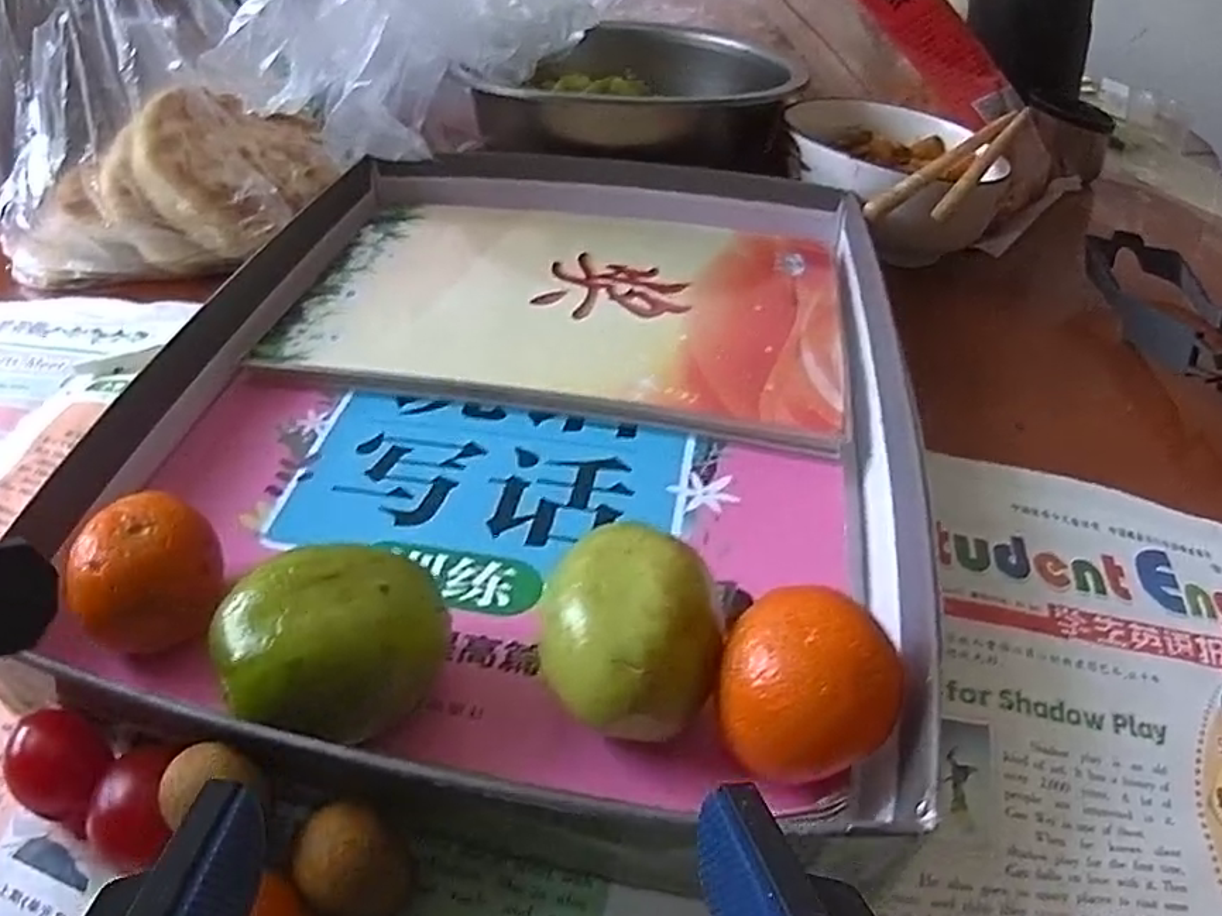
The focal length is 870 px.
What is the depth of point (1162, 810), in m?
0.170
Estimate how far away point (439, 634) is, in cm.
18.3
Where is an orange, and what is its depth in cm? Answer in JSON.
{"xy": [814, 679], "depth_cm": 15.5}
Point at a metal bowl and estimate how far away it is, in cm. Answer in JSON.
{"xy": [720, 74], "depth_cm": 42.7}
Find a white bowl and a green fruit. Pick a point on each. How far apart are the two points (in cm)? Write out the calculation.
White bowl: at (909, 240), depth: about 32.8 cm
Green fruit: at (329, 641), depth: about 17.1 cm
Offset in the image plane: about 26.6 cm
Depth offset = 32.8 - 17.1 = 15.7 cm
Straight-line distance = sqrt(offset in the image plane^2 + depth offset^2) = sqrt(26.6^2 + 15.7^2) = 30.9 cm
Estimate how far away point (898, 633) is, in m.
0.189
